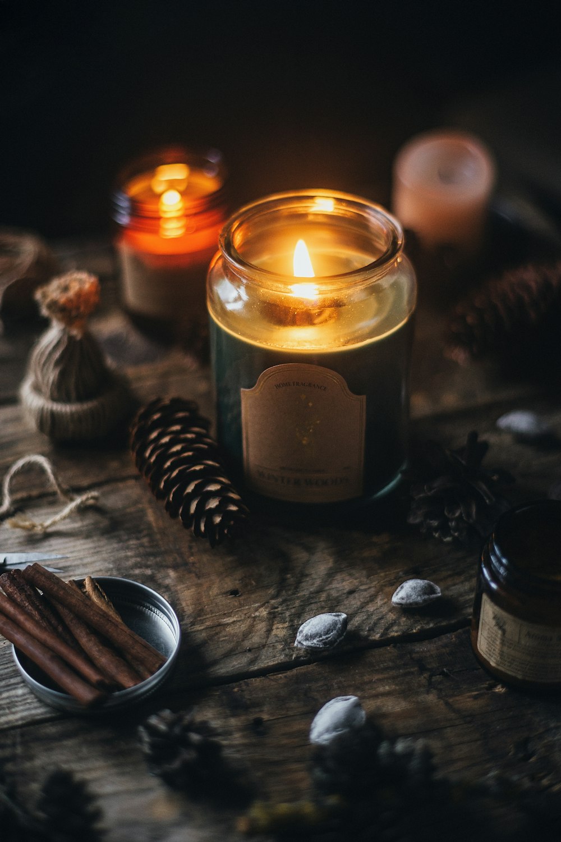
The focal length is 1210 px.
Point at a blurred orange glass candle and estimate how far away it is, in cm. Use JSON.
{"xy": [168, 232], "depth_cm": 66.3}
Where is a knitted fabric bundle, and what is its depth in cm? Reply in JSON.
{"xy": [72, 366], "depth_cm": 61.0}
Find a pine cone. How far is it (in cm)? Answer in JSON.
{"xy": [186, 468], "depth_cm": 56.4}
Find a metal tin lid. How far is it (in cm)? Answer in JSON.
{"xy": [139, 621], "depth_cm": 53.3}
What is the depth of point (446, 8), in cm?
90.3
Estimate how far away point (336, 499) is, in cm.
56.5
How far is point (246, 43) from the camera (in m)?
0.867
